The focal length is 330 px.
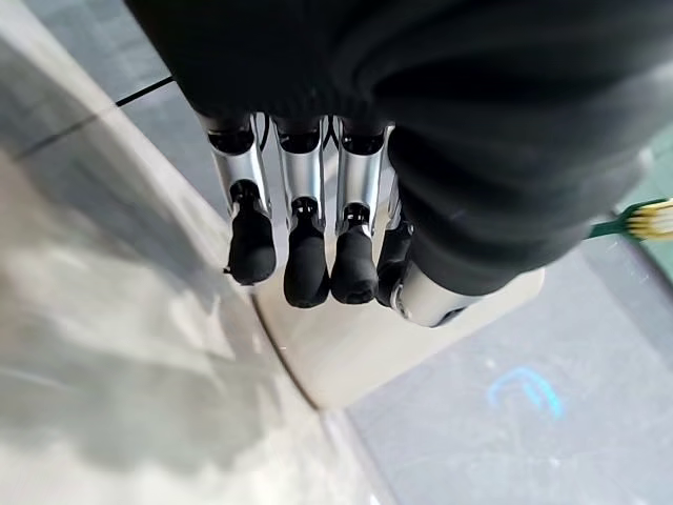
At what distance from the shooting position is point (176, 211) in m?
0.158

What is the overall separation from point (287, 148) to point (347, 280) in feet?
0.181

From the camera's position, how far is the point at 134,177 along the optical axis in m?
0.150

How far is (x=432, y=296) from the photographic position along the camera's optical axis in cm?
9.7

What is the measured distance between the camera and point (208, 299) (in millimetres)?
97

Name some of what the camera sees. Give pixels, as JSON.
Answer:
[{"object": "cup", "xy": [358, 346]}]

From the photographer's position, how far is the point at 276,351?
0.596 feet

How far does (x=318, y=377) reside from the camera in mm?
188

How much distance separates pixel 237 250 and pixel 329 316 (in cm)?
7.9

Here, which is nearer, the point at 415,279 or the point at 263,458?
the point at 263,458

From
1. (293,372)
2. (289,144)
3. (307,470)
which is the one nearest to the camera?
(307,470)

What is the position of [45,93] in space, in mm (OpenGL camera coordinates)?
(-118, 72, -128)

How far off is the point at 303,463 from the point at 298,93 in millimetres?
96

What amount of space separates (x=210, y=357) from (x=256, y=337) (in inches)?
3.64

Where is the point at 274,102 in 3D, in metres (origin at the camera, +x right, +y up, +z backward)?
(-0.014, 0.036, -0.068)

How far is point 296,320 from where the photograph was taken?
0.184 m

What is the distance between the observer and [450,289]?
3.52 inches
